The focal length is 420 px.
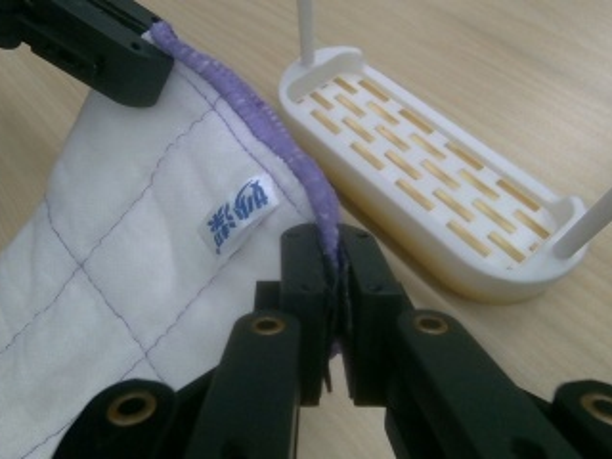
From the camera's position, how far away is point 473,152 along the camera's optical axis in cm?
21.1

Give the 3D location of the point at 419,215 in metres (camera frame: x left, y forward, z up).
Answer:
(-0.048, 0.179, 0.006)

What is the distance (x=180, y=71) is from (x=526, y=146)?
19.2 cm

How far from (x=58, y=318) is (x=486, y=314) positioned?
0.19 meters

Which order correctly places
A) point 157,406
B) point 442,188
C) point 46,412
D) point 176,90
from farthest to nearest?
point 442,188, point 46,412, point 176,90, point 157,406

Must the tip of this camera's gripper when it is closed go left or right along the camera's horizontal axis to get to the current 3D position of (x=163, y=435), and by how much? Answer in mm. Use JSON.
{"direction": "left", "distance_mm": 20}

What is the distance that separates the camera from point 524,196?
19.9 cm

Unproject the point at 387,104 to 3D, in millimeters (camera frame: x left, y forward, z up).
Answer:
(-44, 231, 69)

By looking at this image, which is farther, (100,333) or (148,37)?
(100,333)

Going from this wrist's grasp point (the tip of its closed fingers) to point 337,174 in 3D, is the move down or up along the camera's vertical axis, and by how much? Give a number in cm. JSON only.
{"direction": "up", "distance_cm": 3.4}

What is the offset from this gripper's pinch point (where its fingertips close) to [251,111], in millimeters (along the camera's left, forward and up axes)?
(17, -4, 37)

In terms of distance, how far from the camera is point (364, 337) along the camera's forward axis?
0.08m

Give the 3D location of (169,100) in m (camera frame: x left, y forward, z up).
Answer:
(0.042, 0.125, 0.039)

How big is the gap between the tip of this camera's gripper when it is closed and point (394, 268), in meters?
0.09

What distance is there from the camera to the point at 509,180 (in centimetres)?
20.3

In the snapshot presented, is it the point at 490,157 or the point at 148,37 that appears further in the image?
the point at 490,157

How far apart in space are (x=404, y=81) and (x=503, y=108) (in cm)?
5.9

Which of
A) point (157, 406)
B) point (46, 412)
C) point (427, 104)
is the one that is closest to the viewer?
point (157, 406)

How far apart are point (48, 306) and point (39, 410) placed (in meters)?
0.04

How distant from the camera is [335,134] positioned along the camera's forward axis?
0.719 ft

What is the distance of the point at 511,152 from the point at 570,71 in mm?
81

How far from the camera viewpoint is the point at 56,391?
16.4 cm

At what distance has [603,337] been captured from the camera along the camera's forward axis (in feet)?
0.58

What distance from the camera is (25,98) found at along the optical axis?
25.4 cm

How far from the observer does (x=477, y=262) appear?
16.7cm

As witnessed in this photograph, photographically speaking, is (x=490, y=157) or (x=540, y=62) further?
(x=540, y=62)

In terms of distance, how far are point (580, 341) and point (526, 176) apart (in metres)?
0.08
